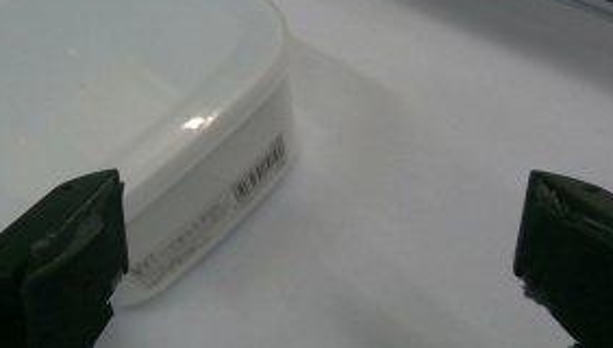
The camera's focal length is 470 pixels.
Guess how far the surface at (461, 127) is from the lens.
About 19.8 cm.

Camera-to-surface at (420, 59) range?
About 22.0 cm.

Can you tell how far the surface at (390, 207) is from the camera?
About 18.1 cm.

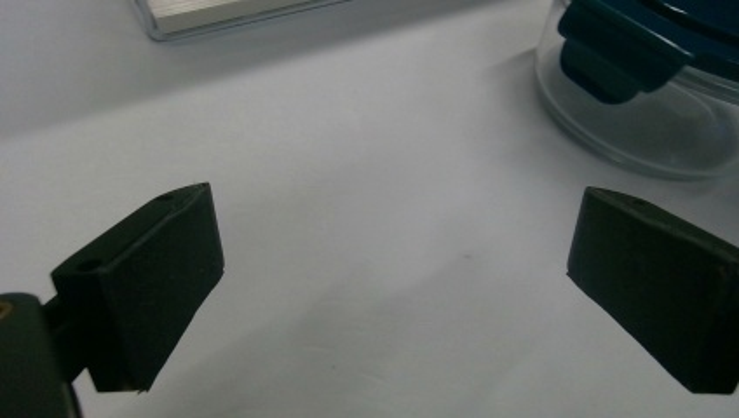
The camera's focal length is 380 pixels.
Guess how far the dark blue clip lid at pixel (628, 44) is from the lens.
About 15.0 cm.

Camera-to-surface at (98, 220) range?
About 14.5 cm.

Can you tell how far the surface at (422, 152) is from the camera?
About 18.3 cm.

